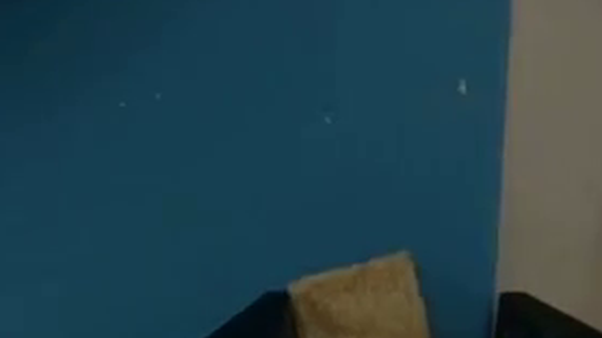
Tell me how far into the scene point (457, 133) sits, measured from the camera.
(A) 78.8 centimeters (B) 41.4 centimeters (C) 21.7 centimeters (D) 11.4 centimeters
(D)
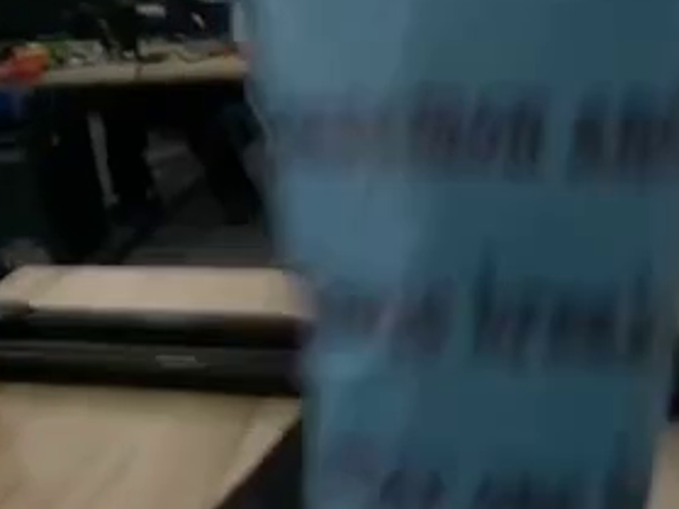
Tell me how far into the scene point (32, 437) sits, measured from the camera.
(A) 26.1 centimeters (B) 46.1 centimeters
(B)
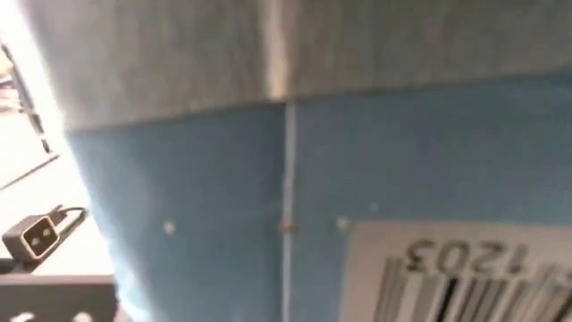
Tell me how far into the scene point (292, 74) sits, measured from the camera.
(A) 8.6 centimeters (B) 4.1 centimeters
(B)
